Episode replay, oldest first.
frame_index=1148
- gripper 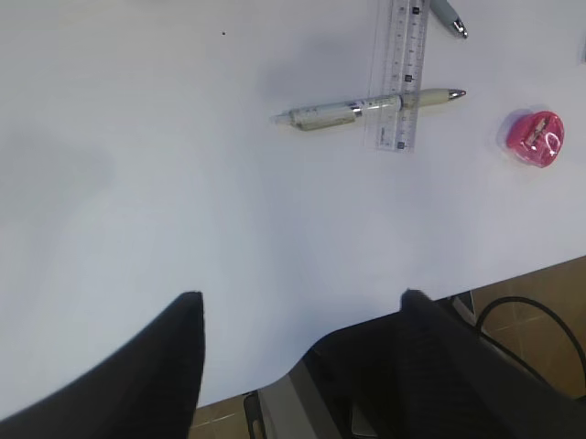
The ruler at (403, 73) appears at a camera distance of 34cm.
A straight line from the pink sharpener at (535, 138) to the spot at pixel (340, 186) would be 16cm long.
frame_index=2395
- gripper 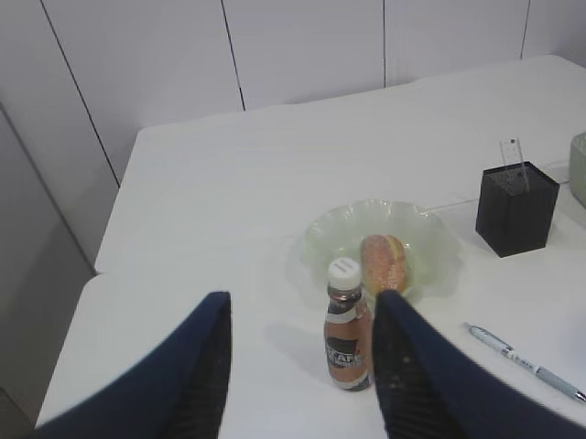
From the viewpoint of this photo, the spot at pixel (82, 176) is 131cm away.
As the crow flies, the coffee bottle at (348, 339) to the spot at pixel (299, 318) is 16cm.
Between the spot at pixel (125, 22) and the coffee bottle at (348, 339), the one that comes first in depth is the coffee bottle at (348, 339).
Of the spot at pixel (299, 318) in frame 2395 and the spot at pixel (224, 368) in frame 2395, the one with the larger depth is the spot at pixel (299, 318) in frame 2395.
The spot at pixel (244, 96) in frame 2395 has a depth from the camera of 123cm.
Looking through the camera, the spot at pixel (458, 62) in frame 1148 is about 35cm away.
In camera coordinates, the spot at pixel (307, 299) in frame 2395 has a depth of 64cm.
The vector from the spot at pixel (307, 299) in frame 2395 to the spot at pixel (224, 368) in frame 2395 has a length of 54cm.
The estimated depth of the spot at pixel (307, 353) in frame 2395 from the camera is 56cm.
